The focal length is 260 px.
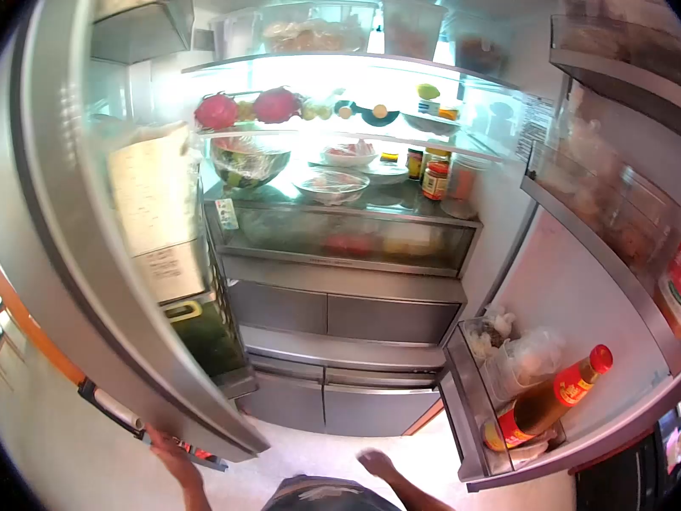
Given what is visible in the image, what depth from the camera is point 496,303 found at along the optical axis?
0.418m

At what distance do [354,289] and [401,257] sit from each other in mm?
161

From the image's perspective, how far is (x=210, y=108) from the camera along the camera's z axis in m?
0.489

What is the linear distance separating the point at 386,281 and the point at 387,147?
1.613ft

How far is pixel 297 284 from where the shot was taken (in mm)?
723

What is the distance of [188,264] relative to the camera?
22.1 cm

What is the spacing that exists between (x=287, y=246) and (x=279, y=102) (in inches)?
14.80

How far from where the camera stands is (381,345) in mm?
816

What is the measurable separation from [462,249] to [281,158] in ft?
1.672

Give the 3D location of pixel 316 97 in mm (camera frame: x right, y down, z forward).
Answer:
(-65, -400, 578)

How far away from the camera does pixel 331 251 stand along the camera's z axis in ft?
2.279

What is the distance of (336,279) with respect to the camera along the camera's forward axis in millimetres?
704

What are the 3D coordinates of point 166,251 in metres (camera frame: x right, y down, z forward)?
(-0.159, -0.003, 0.201)

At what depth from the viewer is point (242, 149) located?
52.7 cm

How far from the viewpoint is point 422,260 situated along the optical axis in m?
0.736

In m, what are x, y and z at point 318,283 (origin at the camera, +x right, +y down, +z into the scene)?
(-0.060, 0.078, 0.718)
